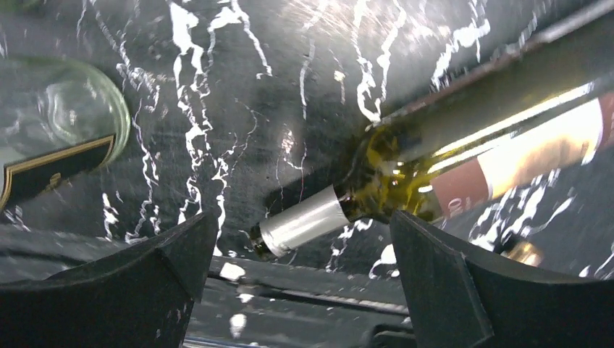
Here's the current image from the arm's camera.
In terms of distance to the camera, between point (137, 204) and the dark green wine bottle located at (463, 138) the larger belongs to point (137, 204).
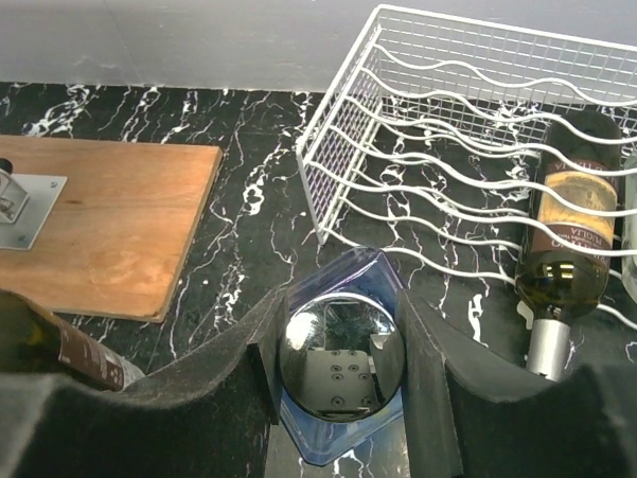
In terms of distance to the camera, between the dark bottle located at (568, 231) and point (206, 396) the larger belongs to the dark bottle located at (568, 231).
